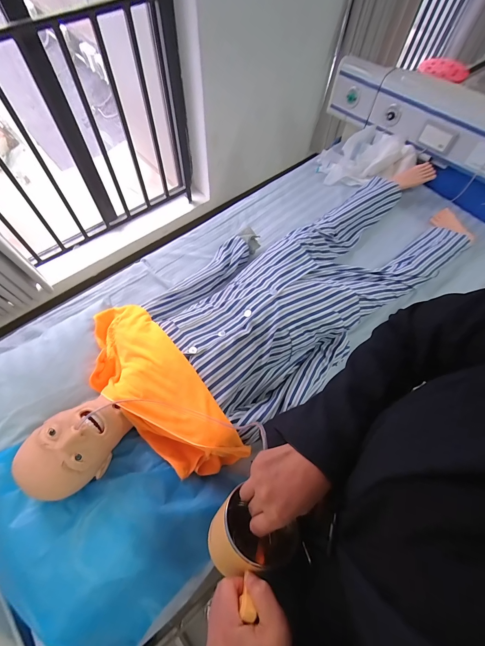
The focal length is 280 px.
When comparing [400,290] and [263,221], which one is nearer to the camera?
[400,290]

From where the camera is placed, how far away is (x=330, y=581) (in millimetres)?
291

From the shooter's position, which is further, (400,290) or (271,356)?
(400,290)

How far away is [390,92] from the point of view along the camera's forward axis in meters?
1.230

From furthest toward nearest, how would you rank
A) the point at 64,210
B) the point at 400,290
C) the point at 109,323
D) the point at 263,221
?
the point at 64,210 → the point at 263,221 → the point at 400,290 → the point at 109,323

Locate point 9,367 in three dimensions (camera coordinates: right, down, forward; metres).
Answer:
(-0.569, 0.110, 0.638)

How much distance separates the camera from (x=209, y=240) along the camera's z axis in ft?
3.657

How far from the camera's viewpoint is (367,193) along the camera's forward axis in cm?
117.2

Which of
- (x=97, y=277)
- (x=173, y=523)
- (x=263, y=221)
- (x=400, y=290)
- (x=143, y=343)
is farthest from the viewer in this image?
(x=97, y=277)

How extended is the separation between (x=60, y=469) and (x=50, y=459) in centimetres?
2.7

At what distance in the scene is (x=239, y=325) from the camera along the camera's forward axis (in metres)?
0.741

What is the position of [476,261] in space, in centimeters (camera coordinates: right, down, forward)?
(87.0, -22.4, 110.8)

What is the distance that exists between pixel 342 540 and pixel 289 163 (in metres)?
2.475

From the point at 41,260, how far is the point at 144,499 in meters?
1.305

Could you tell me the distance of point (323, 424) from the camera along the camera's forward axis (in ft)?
0.994

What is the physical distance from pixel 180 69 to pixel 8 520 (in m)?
1.592

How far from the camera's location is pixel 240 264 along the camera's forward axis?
1034 mm

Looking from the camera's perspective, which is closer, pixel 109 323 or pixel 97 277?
pixel 109 323

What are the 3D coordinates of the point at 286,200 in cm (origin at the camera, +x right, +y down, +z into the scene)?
(18.1, -51.3, 124.2)

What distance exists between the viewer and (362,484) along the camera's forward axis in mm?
233

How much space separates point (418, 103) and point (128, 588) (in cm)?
182.0

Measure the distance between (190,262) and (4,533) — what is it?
0.886 meters

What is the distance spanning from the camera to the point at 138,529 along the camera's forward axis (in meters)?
0.531
